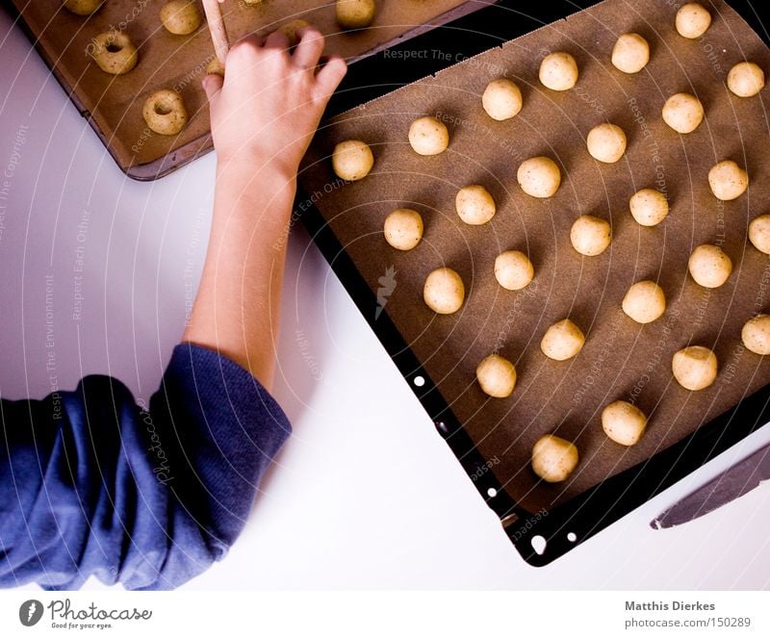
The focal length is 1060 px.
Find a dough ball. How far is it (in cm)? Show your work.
Location: (444, 291)
Endpoints: (442, 267), (447, 314)
Size in the image = √((447 - 442)² + (314 - 267)²) = 47 px
Real size ≈ 2.8 cm
Distance from the camera = focal length × real size / size in the image = 1060 × 2.8 / 47 = 63.1 cm
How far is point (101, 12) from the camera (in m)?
0.724
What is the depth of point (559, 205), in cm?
66.9
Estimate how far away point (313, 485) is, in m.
0.630
